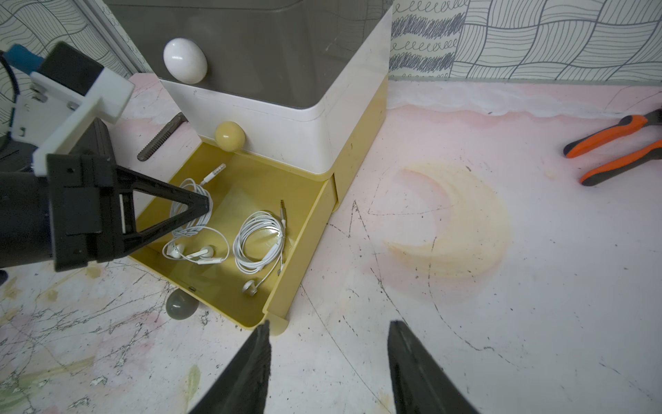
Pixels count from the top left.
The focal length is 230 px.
Query: how do i move the hand so it points straight at the yellowish knob at pixel [231, 135], left/right and up/down
(A) 9.7 cm left / 4.1 cm up
(B) 9.7 cm right / 4.1 cm down
(C) 9.7 cm left / 4.1 cm down
(D) 9.7 cm right / 4.1 cm up
Result: A
Query: To center the white knob at pixel [184, 59] on the gripper's axis, what sideways and vertical motion is required?
(A) 10.7 cm left / 9.9 cm down
(B) 10.7 cm right / 9.9 cm down
(C) 10.7 cm right / 9.9 cm up
(D) 10.7 cm left / 9.9 cm up
Result: D
Query: How far is it, along the gripper's heading, from the fingertips to the white knob at pixel [184, 59]?
(A) 20.3 cm
(B) 5.6 cm
(C) 8.6 cm
(D) 13.2 cm
Result: D
Query: Along the approach axis only, how far from the fingertips to the yellowish knob at pixel [231, 135]?
(A) 16.6 cm
(B) 32.6 cm
Result: A
